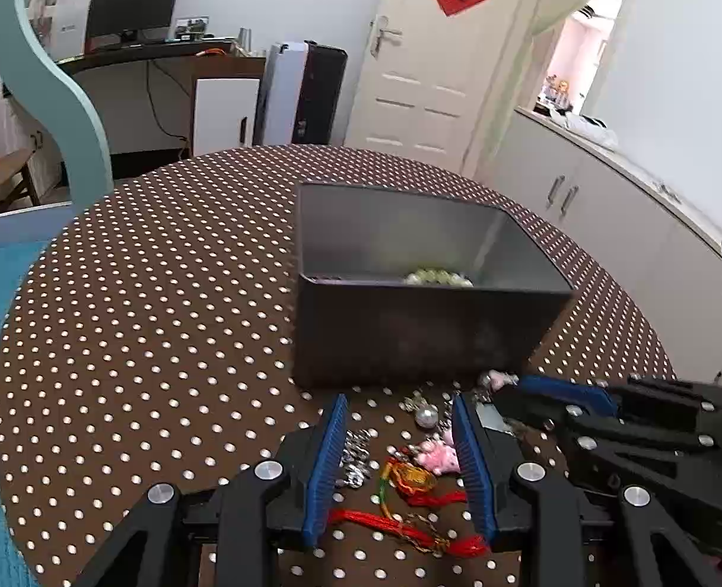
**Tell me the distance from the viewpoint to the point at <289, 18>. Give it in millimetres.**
1560

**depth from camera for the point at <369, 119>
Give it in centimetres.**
202.9

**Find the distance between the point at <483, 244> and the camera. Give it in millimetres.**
255

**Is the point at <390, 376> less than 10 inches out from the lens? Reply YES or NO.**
YES.

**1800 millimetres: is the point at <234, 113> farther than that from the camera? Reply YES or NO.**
NO.

